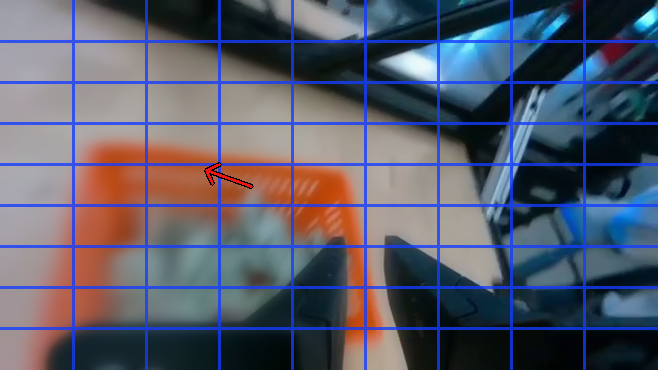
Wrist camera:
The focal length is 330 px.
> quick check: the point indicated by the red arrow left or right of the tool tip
left
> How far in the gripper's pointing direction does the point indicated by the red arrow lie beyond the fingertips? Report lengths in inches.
3.7 inches
